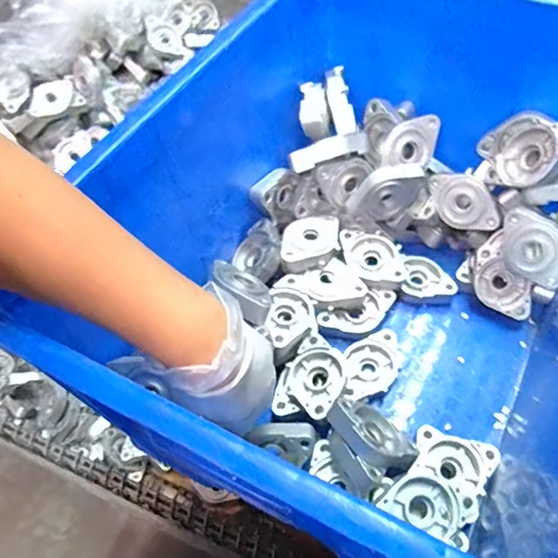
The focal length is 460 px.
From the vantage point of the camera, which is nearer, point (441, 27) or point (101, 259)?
point (101, 259)

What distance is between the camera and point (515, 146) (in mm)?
532

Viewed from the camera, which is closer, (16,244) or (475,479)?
(16,244)

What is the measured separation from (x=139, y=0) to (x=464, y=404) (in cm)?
101.6

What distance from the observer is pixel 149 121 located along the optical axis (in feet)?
1.335

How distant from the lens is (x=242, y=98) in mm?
517

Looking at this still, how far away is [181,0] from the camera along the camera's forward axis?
114.9 cm

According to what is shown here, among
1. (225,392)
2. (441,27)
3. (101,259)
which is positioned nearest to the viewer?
(101,259)

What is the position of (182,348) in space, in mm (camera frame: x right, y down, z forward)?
(-62, 49, 311)

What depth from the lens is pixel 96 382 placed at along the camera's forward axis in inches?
10.21

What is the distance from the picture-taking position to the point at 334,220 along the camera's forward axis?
2.009 feet

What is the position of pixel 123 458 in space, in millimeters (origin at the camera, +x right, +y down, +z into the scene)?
(-303, 360, 905)

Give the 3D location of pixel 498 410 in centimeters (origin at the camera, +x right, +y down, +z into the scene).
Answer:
(25.7, 15.5, 50.1)

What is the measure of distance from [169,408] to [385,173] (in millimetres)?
408

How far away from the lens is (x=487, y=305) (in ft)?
1.864

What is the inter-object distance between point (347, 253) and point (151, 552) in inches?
33.01

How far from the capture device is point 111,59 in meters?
1.113

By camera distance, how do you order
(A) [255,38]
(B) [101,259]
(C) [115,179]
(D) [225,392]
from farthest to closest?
(A) [255,38], (C) [115,179], (D) [225,392], (B) [101,259]

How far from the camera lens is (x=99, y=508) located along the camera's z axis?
1.054m

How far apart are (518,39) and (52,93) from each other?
0.905m

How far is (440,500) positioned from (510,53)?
1.596ft

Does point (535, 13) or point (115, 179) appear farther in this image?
point (535, 13)

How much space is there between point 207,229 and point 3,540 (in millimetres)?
979
